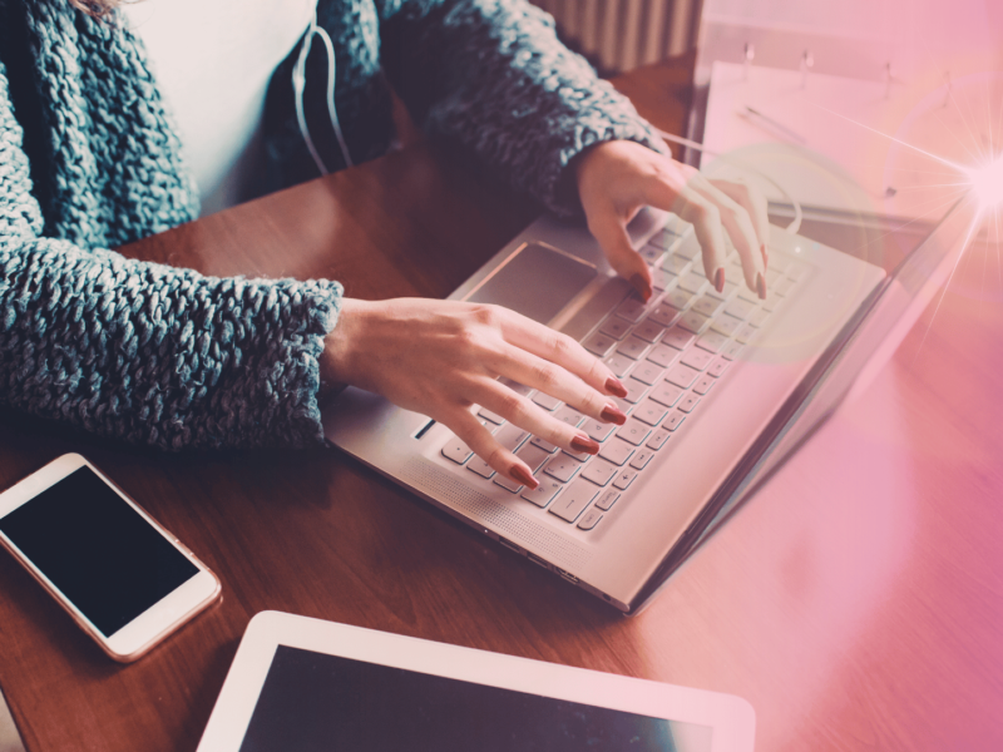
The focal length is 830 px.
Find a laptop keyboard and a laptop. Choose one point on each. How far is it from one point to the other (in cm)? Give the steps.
Laptop keyboard: pixel (650, 374), depth ~ 49.9 cm
Laptop: pixel (671, 406), depth ~ 48.2 cm
Offset across the image ~ 2.1 cm
Depth offset = 49.9 - 48.2 = 1.7 cm
Straight-line distance = sqrt(offset across the image**2 + depth offset**2) = sqrt(2.1**2 + 1.7**2) = 2.7 cm
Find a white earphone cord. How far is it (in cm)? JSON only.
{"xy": [330, 93], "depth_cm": 68.0}
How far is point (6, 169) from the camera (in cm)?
48.0
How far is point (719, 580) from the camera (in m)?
0.418
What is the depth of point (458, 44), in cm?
65.8
